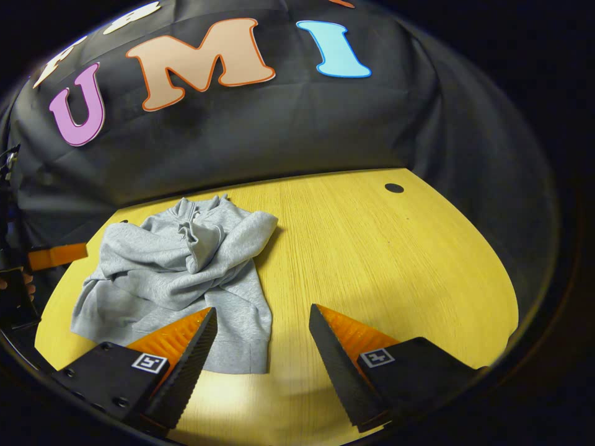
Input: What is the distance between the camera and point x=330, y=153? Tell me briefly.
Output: Roughly 545mm from the viewpoint.
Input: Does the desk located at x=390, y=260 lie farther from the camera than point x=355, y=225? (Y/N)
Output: N
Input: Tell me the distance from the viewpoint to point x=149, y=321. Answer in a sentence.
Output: It's 190mm away.
